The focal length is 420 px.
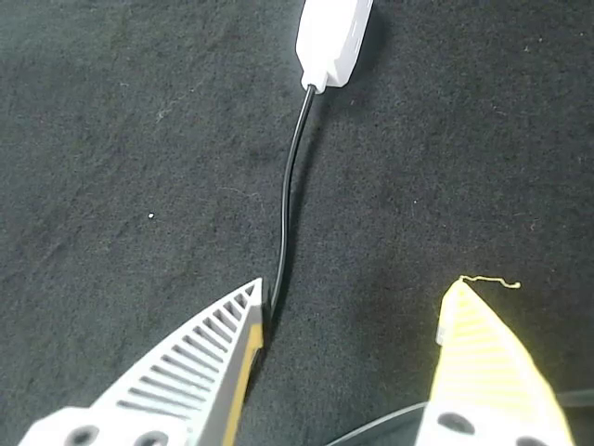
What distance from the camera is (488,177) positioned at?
0.556ft

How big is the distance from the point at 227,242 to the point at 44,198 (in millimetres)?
106

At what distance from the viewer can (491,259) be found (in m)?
0.162

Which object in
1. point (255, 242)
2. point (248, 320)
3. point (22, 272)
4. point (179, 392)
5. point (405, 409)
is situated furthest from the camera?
point (22, 272)

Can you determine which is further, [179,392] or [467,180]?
[467,180]

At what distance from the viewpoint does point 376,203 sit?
17.8 cm

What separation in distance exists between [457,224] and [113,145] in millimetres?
169

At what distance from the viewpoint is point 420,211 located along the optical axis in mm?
173

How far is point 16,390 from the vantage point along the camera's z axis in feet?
0.661

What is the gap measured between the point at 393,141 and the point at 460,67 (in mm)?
43

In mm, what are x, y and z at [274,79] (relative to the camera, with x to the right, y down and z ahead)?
(-6, -67, 205)

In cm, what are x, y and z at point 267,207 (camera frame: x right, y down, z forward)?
(-0.9, -0.5, 19.1)

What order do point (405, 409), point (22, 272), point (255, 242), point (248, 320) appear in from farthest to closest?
1. point (22, 272)
2. point (255, 242)
3. point (405, 409)
4. point (248, 320)

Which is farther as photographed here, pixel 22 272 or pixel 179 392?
pixel 22 272

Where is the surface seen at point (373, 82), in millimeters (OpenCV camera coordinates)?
(39, -61, 191)

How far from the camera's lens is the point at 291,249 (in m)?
0.183

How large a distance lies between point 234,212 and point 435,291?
9.3 centimetres

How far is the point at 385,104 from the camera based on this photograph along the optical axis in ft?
0.614

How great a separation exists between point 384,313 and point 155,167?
0.128 m

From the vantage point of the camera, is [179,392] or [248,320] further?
[248,320]

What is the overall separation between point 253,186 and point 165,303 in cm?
6.7

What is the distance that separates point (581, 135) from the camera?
0.165 meters

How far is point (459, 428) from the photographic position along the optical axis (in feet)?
0.251
